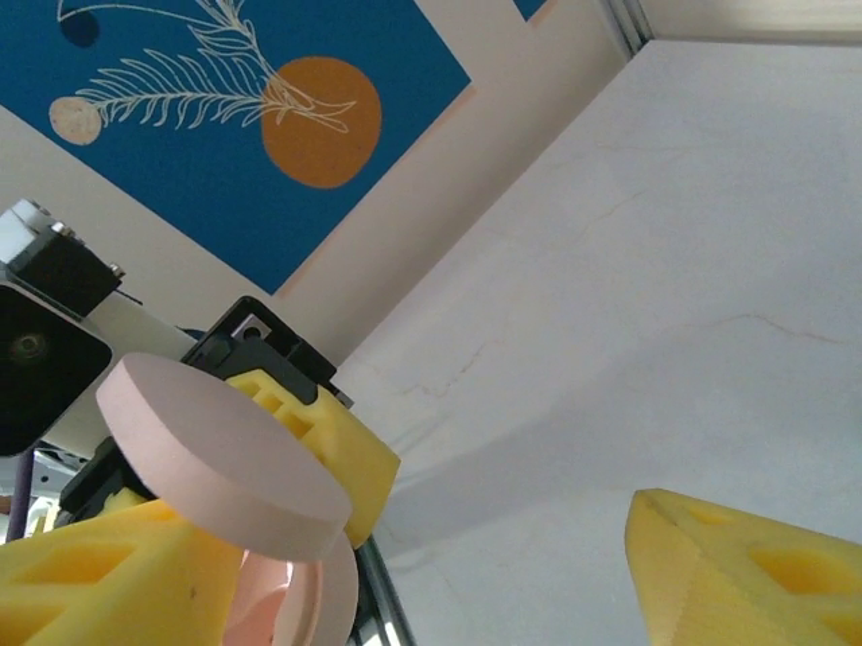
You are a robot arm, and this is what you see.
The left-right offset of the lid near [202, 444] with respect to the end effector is 0.032m left.
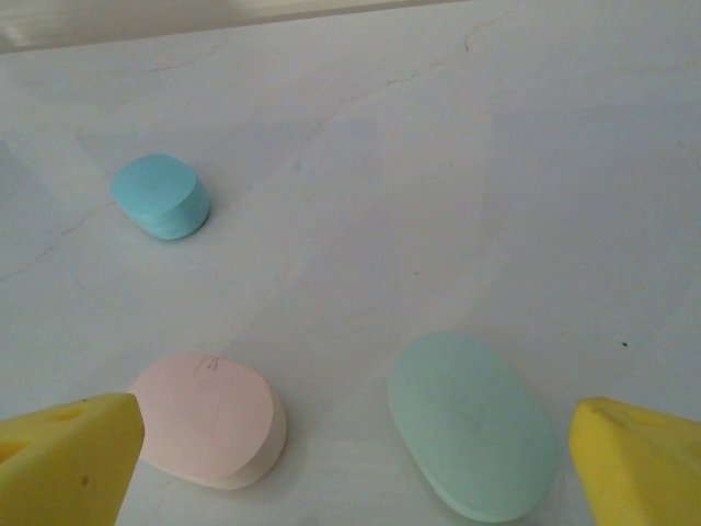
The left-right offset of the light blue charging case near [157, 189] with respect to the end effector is 0.105m left.
